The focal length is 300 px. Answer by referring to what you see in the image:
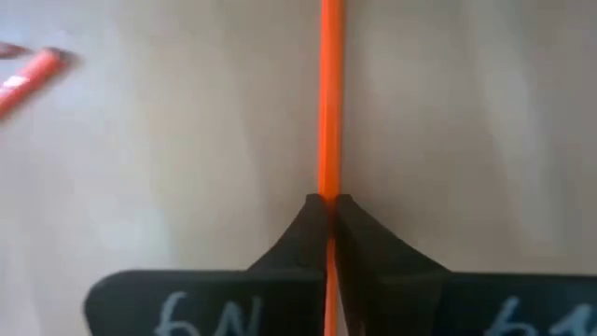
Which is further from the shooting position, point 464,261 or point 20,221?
point 20,221

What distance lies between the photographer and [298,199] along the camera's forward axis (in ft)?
0.312

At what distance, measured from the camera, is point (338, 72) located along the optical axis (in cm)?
8.7

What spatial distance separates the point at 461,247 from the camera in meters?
0.082

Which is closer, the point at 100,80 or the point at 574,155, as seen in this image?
the point at 574,155

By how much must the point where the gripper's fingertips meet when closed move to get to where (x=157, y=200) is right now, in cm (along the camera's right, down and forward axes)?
(-6.3, -0.6, 0.3)

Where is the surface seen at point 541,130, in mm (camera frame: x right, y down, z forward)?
(59, -9, 73)

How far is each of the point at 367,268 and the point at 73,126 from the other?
0.124 metres

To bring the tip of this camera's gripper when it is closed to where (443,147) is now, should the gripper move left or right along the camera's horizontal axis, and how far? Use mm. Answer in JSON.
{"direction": "right", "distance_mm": 28}

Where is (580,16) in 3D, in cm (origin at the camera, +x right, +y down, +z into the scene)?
(6.4, -3.4, 6.8)

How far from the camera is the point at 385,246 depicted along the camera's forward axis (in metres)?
0.070

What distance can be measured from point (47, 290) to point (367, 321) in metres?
0.151

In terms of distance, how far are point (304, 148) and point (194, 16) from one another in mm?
56

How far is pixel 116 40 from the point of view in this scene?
108mm

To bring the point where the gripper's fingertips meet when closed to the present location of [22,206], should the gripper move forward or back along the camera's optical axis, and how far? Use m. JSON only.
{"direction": "forward", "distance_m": 0.027}

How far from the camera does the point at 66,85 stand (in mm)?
118

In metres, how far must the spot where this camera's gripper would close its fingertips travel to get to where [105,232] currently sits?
0.090

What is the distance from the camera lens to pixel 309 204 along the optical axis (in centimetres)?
9.4

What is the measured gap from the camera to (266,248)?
0.101m

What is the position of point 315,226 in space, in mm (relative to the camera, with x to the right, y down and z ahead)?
(4, 16, 81)

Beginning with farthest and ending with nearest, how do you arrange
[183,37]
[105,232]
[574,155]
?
1. [105,232]
2. [183,37]
3. [574,155]

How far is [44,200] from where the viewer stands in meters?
0.131

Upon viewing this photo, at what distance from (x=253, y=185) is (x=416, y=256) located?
0.054m

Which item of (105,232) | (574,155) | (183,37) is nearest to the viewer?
(574,155)

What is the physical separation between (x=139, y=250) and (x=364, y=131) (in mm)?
97

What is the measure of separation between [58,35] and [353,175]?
0.124 m

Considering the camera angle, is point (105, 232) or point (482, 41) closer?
point (482, 41)
